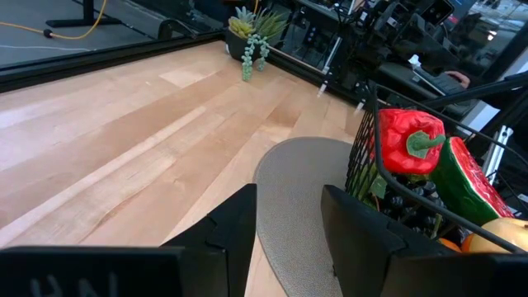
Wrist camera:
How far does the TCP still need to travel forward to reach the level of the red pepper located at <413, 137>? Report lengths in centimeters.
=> Looks like 16.2 centimeters.
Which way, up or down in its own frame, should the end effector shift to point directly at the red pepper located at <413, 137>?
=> It's down in the gripper's frame.
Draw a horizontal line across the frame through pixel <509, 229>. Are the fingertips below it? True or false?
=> False.
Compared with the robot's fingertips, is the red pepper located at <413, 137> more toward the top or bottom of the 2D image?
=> The red pepper located at <413, 137> is nearer the top of the 2D image than the robot's fingertips.
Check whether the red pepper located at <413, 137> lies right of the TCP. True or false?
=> True.
